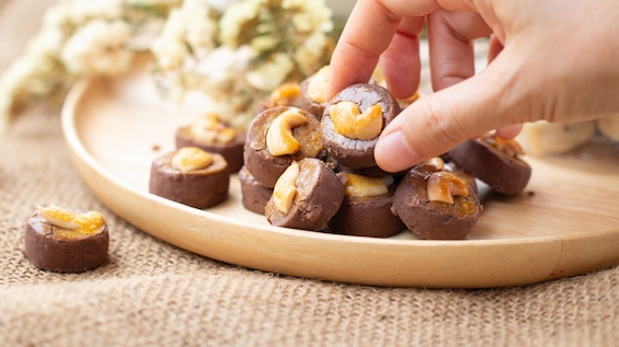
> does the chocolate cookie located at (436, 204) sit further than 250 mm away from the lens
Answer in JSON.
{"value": true}
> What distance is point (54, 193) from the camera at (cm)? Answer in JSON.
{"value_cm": 60.3}
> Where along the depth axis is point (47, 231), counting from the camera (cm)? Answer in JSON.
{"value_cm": 51.3}
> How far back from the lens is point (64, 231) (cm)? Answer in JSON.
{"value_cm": 51.6}
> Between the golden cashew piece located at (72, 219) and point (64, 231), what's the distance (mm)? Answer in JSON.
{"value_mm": 6}
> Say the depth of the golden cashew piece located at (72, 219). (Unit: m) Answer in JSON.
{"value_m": 0.518}
